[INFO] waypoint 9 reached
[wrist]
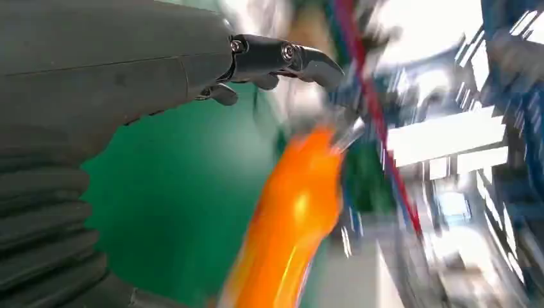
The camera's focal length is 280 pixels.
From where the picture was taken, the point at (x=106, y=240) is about 30.1 centimeters away.
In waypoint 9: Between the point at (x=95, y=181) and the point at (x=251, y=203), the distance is 32.3 centimeters.
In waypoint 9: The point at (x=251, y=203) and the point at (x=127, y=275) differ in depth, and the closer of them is the point at (x=127, y=275).
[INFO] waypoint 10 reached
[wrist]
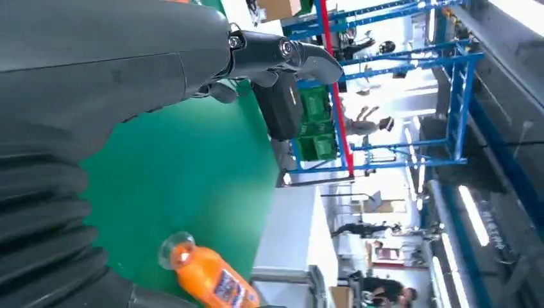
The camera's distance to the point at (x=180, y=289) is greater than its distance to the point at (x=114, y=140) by 8.0 centimeters.
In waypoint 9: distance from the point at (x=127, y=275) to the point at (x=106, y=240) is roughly 4.8 centimeters
